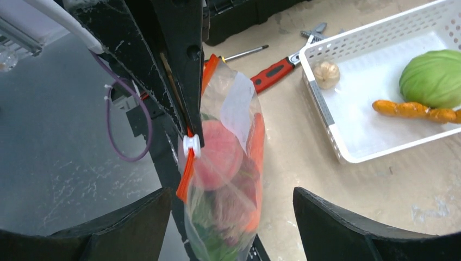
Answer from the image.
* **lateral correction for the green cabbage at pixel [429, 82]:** Right.
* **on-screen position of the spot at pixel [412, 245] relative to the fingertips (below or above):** Below.
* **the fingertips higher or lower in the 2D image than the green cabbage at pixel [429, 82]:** Lower.
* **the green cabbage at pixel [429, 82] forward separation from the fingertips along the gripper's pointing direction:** 225mm.
